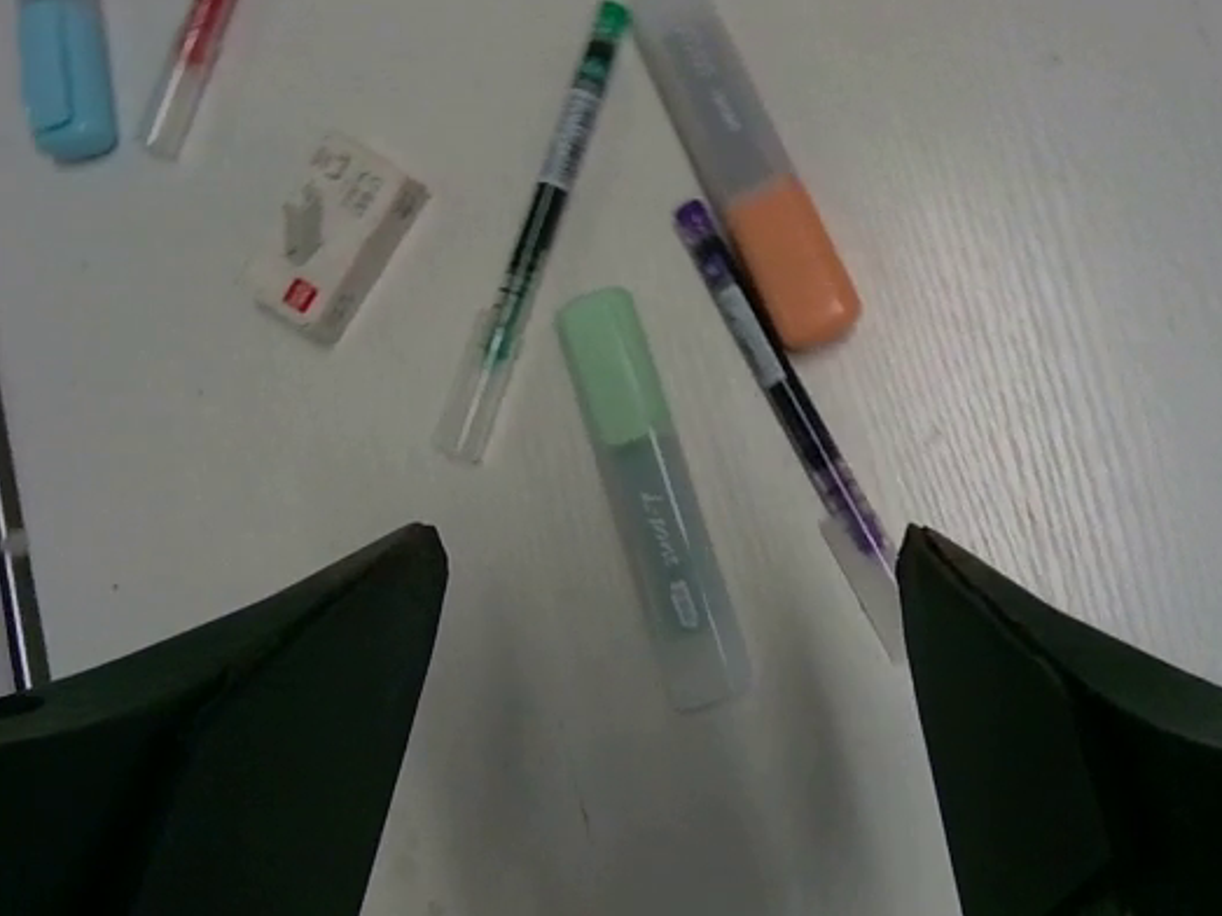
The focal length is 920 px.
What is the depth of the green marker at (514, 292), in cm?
27.4
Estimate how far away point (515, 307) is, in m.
0.267
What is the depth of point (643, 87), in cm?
27.3
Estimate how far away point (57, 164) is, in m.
0.296
